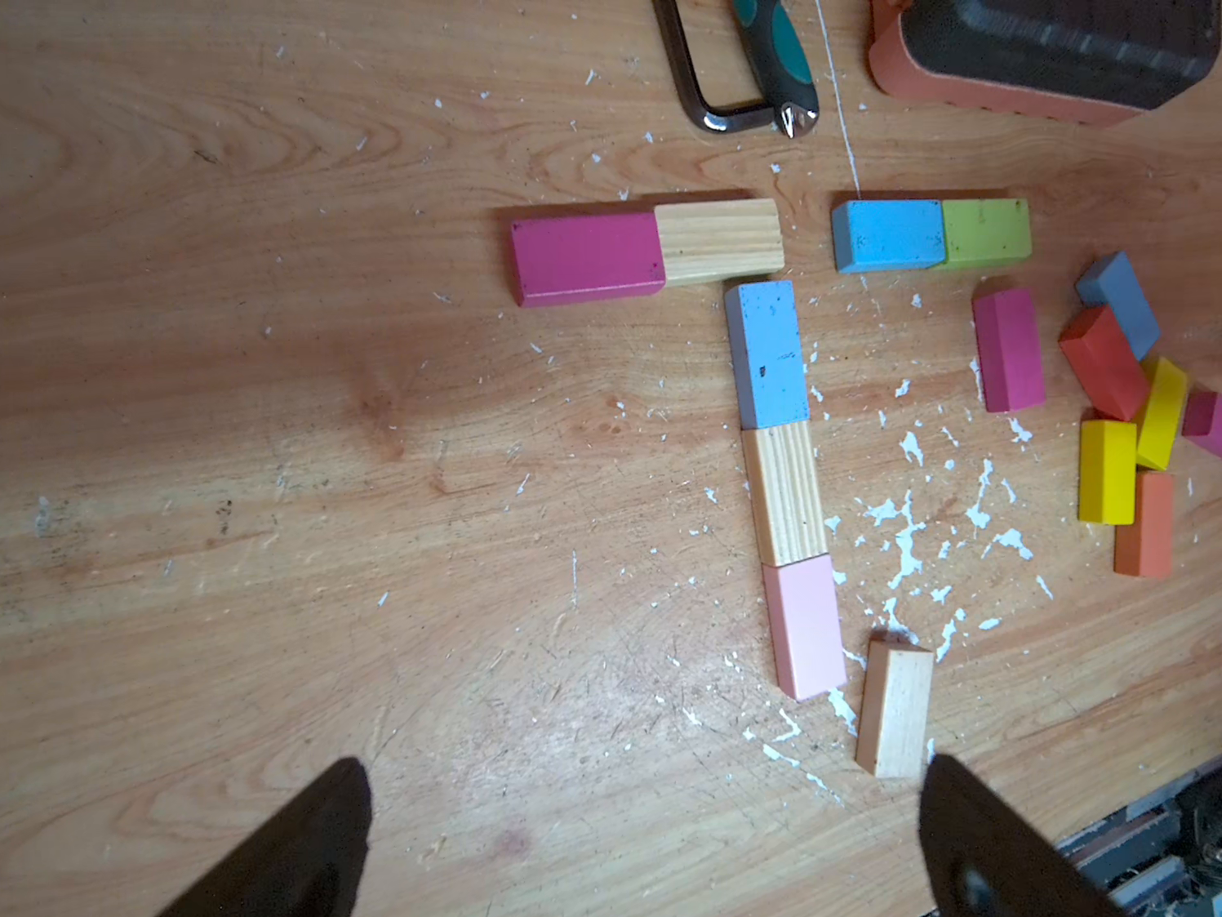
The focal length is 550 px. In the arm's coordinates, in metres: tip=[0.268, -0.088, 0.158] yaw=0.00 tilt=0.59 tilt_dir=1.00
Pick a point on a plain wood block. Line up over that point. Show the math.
Plain wood block: pixel (717, 242)
Going straight down, the gripper lands at: (530, 611)
Error right in the image ≈ 0.078 m
Error up in the image ≈ 0.147 m
Image right, in the arm's axes = (cos(yaw), sin(yaw)) = (cos(0.00), sin(0.00)) = (1.000, 0.000)
Image up, in the arm's axes = (-sin(yaw), cos(yaw)) = (0.000, 1.000)
Move = error right · image right + error up · image up = 0.078 · (1.000, 0.000) + 0.147 · (0.000, 1.000) = (0.078, 0.147) m
New position = tip + move = (0.268, -0.088) + (0.078, 0.147) = (0.346, 0.059) m
Length of the move = √(0.078² + 0.147²) = 0.166 m
Lined up before moving (within 0.02 m)? 0.166 ≥ 0.02, so no
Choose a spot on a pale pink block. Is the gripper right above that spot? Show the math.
Pale pink block: pixel (806, 627)
Going straight down, the gripper lands at: (530, 611)
Error right in the image ≈ 0.124 m
Error up in the image ≈ -0.014 m
Image right, in the arm's axes = (cos(yaw), sin(yaw)) = (cos(0.00), sin(0.00)) = (1.000, 0.000)
Image up, in the arm's axes = (-sin(yaw), cos(yaw)) = (0.000, 1.000)
Move = error right · image right + error up · image up = 0.124 · (1.000, 0.000) + (-0.014) · (0.000, 1.000) = (0.124, -0.014) m
New position = tip + move = (0.268, -0.088) + (0.124, -0.014) = (0.392, -0.102) m
Length of the move = √(0.124² + (-0.014)²) = 0.125 m
Lined up (within 0.02 m)? 0.125 ≥ 0.02, so no
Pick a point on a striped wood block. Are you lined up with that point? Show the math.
Striped wood block: pixel (784, 493)
Going straight down, the gripper lands at: (530, 611)
Error right in the image ≈ 0.113 m
Error up in the image ≈ 0.044 m
Image right, in the arm's axes = (cos(yaw), sin(yaw)) = (cos(0.00), sin(0.00)) = (1.000, 0.000)
Image up, in the arm's axes = (-sin(yaw), cos(yaw)) = (0.000, 1.000)
Move = error right · image right + error up · image up = 0.113 · (1.000, 0.000) + 0.044 · (0.000, 1.000) = (0.113, 0.044) m
New position = tip + move = (0.268, -0.088) + (0.113, 0.044) = (0.381, -0.044) m
Length of the move = √(0.113² + 0.044²) = 0.121 m
Lined up (within 0.02 m)? 0.121 ≥ 0.02, so no
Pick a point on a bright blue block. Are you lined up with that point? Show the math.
Bright blue block: pixel (890, 235)
Going straight down, the gripper lands at: (530, 611)
Error right in the image ≈ 0.173 m
Error up in the image ≈ 0.162 m
Image right, in the arm's axes = (cos(yaw), sin(yaw)) = (cos(0.00), sin(0.00)) = (1.000, 0.000)
Image up, in the arm's axes = (-sin(yaw), cos(yaw)) = (0.000, 1.000)
Move = error right · image right + error up · image up = 0.173 · (1.000, 0.000) + 0.162 · (0.000, 1.000) = (0.173, 0.162) m
New position = tip + move = (0.268, -0.088) + (0.173, 0.162) = (0.441, 0.074) m
Length of the move = √(0.173² + 0.162²) = 0.237 m
Lined up (within 0.02 m)? 0.237 ≥ 0.02, so no
